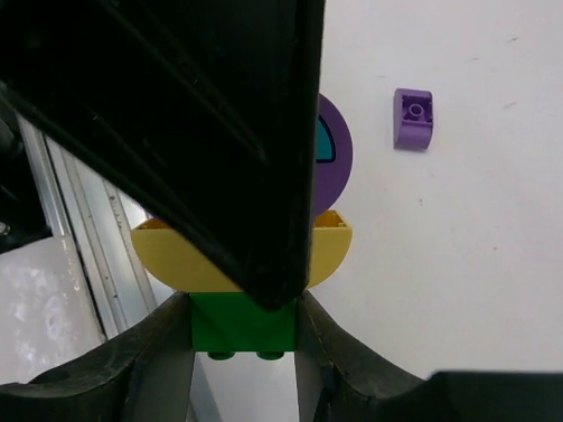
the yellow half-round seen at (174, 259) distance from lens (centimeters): 12.6
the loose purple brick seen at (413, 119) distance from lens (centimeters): 41.6
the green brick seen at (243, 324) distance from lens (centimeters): 13.2
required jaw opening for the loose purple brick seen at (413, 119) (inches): 1.4
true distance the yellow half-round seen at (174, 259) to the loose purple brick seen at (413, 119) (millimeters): 357
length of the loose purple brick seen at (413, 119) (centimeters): 5.9
